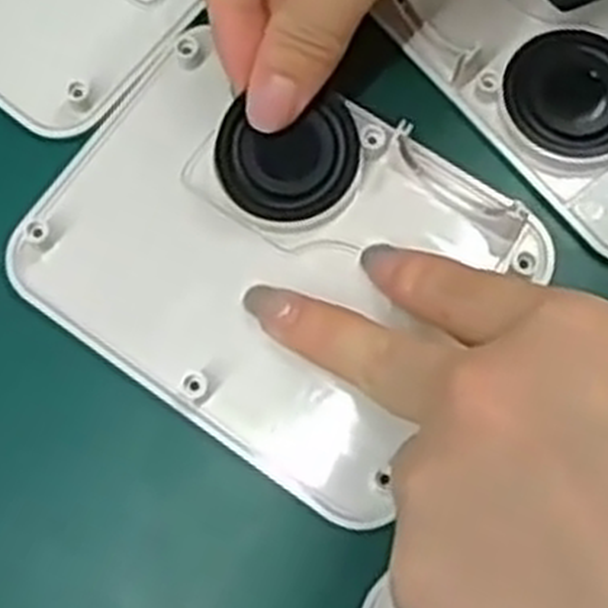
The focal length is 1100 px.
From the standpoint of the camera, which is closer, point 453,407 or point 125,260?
point 453,407

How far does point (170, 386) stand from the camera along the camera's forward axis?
0.292 m

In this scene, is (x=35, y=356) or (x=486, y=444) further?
(x=35, y=356)

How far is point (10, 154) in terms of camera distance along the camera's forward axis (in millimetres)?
309

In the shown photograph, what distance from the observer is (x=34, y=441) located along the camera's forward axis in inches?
11.44

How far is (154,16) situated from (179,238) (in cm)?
6.9

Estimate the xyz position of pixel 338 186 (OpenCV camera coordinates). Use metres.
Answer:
(0.009, -0.032, 0.298)

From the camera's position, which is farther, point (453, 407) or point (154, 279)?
point (154, 279)

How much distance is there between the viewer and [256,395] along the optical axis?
292mm

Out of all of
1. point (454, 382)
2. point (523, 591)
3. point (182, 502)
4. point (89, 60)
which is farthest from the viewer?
point (89, 60)

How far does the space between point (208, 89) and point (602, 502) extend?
0.552ft

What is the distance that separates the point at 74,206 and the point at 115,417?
0.058 m

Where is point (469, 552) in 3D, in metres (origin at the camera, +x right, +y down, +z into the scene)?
(0.030, 0.044, 0.209)

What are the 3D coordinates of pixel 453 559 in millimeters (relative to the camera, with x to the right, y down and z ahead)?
(27, 46, 210)

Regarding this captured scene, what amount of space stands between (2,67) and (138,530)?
13.6cm

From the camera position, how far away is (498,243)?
30.2 centimetres

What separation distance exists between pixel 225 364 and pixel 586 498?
0.119m

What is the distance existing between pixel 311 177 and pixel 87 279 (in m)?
0.066

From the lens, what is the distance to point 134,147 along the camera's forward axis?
30.7 centimetres

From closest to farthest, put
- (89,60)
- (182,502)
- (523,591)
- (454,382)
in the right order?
(523,591) → (454,382) → (182,502) → (89,60)

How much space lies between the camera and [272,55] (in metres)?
0.278

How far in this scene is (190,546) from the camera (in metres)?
0.285

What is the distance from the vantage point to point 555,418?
0.671 feet
